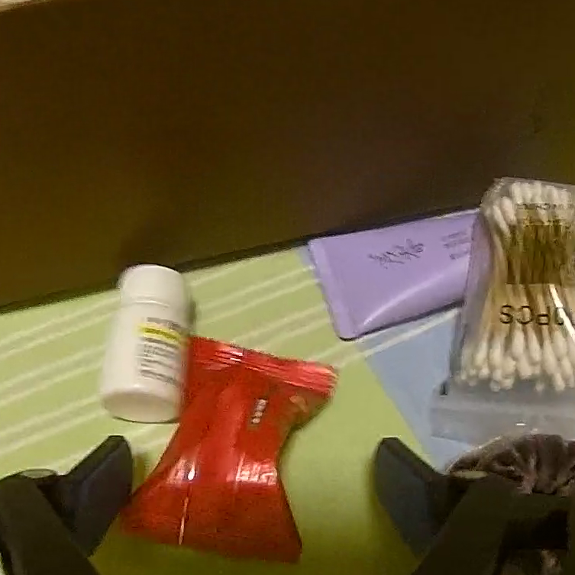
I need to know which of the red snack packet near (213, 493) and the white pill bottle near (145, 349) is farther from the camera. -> the white pill bottle
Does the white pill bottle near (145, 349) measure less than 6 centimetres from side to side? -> Yep.
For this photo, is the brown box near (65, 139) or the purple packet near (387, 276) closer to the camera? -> The brown box, I think.
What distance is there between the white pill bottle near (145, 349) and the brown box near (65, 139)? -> About 3 inches apart.
